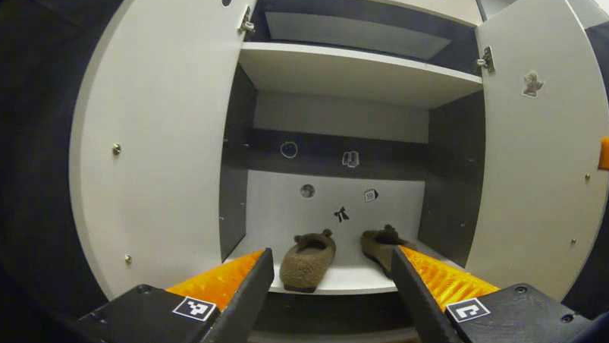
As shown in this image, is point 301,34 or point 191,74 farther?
point 301,34

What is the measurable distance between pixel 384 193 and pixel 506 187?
332mm

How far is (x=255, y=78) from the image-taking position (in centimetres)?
49.4

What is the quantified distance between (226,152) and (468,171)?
0.479 meters

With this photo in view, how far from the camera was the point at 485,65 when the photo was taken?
34.7 cm

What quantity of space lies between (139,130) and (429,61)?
2.443 ft

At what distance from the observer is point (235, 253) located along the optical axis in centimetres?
48.3

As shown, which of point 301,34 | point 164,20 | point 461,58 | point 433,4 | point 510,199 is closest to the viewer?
point 164,20

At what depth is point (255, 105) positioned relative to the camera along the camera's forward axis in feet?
1.901

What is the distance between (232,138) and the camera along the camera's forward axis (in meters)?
0.436

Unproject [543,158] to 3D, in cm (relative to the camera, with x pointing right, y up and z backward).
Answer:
(34.8, 0.7, -22.6)

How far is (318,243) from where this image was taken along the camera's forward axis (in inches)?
18.26

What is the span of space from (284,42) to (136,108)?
57.8cm

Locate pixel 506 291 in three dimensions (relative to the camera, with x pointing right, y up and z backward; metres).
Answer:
(0.084, -0.066, -0.066)

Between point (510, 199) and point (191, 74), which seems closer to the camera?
point (191, 74)

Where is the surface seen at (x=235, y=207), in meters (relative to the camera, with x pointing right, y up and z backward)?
(-0.146, -0.087, -0.492)

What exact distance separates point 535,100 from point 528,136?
2.71 inches

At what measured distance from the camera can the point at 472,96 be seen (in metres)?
0.413

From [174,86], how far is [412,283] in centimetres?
25.3

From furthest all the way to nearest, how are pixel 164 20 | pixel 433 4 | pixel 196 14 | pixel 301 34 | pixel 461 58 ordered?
pixel 301 34 > pixel 461 58 > pixel 433 4 > pixel 196 14 > pixel 164 20

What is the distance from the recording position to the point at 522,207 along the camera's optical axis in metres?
0.263

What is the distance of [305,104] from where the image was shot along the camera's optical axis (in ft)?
1.927

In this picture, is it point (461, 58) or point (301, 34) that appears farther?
point (301, 34)
